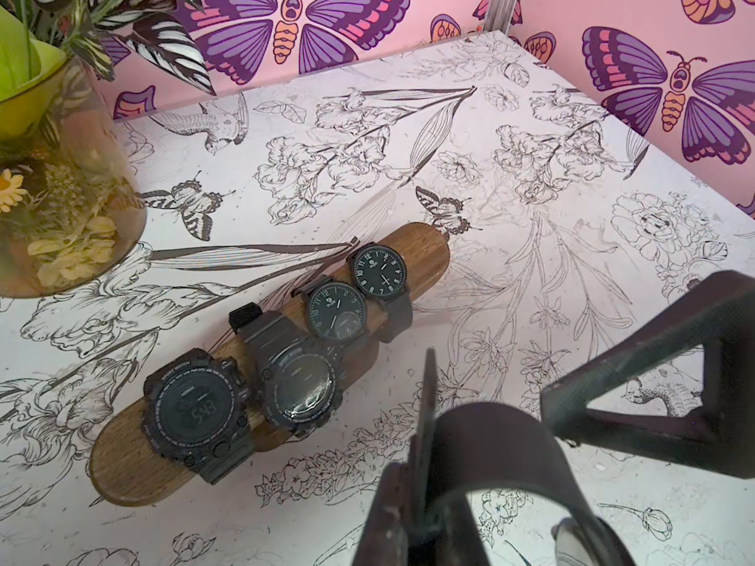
In the frame, the wooden stand seen at (x=137, y=478) relative to the black watch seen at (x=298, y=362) is on the left.
Considering only the image's vertical axis, the way the black watch lies from the wooden stand seen at (x=137, y=478) is up.
